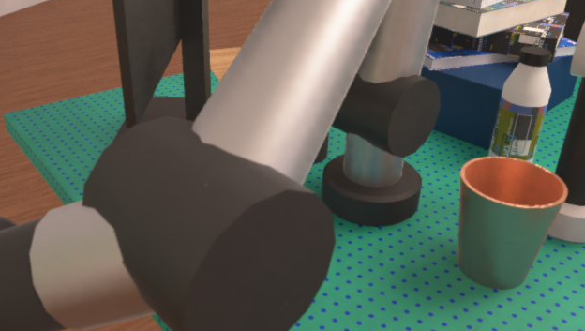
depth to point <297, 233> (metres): 0.230
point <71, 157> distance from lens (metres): 0.680
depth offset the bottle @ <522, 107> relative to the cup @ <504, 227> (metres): 0.182
